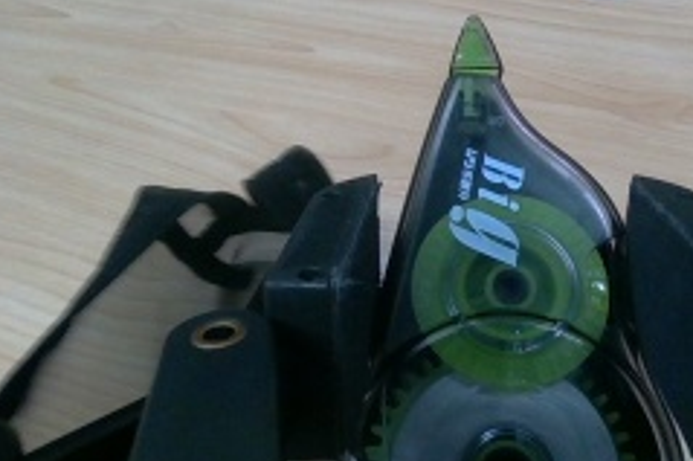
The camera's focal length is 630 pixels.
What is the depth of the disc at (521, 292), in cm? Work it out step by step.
Real span ≈ 2.7 cm
Edges: (413, 292), (607, 292)
Apparent span = 607 − 413 = 194 px
Depth = focal length × real span ÷ apparent span = 630 × 2.7 ÷ 194 = 8.8 cm
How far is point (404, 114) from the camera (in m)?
0.314
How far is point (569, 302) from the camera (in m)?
0.086
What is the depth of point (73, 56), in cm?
37.5
